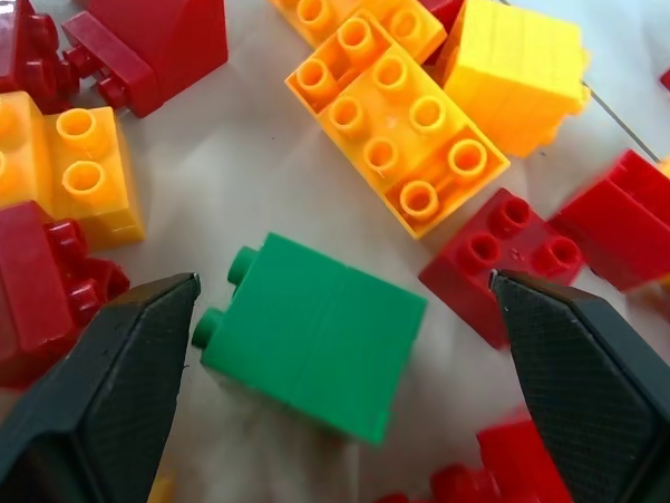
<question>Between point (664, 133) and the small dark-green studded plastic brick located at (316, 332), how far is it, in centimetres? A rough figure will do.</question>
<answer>17 centimetres</answer>
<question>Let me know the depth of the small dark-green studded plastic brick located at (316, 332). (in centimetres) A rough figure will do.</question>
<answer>9 centimetres</answer>
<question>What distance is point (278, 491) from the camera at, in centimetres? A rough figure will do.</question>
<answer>10 centimetres</answer>
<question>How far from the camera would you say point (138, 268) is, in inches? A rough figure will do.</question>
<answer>5 inches</answer>
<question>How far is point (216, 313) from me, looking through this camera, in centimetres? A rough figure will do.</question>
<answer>9 centimetres</answer>
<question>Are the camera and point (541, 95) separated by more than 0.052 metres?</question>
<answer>Yes</answer>
